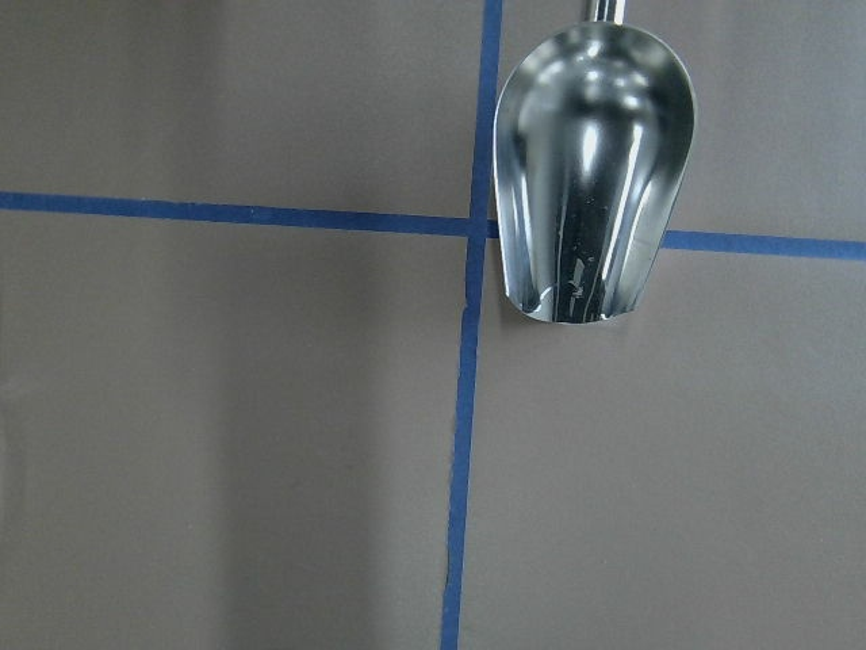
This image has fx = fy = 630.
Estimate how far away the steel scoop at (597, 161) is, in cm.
30.4
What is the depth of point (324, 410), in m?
0.352
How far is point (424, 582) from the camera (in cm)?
35.4
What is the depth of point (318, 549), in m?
0.355
